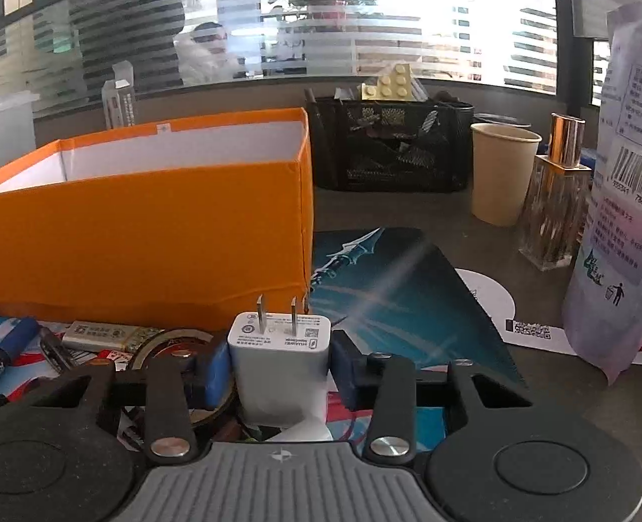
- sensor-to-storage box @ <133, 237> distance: 0.183 meters.
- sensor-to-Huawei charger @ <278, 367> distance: 0.124 meters.
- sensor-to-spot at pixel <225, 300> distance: 0.204 meters.
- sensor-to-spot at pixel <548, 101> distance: 0.461 meters.
